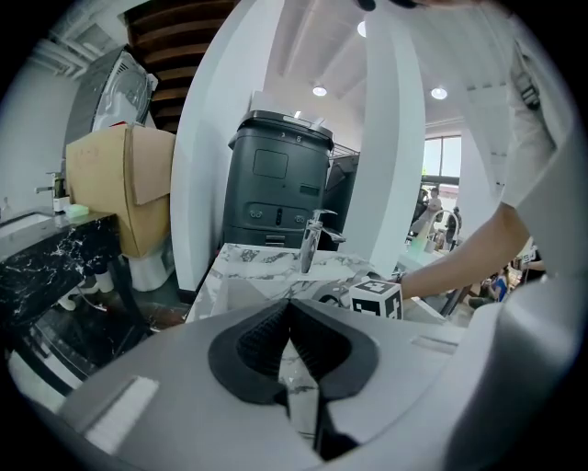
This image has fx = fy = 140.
At which pixel can you see a dark bin, and how far away, in centimetres? -> (277, 179), 64.3 centimetres
Looking at this photo, is pixel (380, 252) farther from the camera than the faucet seen at (312, 240)? Reply YES or NO. -> YES
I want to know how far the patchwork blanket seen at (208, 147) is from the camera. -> The camera can't see the patchwork blanket from here.
